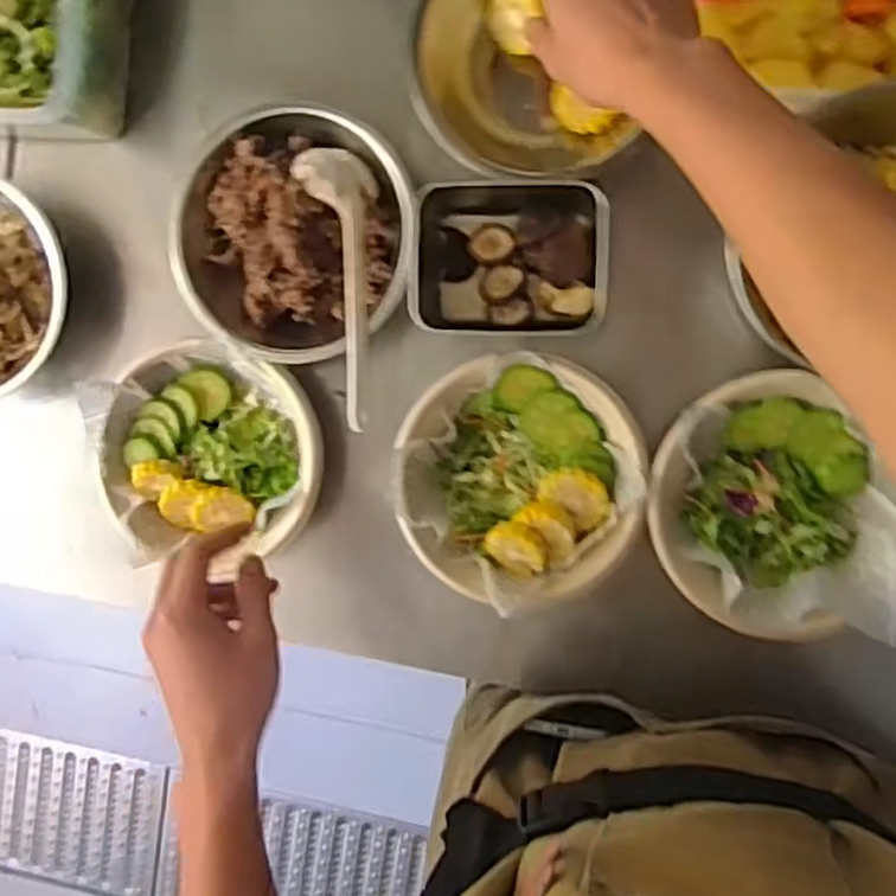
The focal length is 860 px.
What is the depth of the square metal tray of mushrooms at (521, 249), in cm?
65.2
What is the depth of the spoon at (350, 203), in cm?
64.0
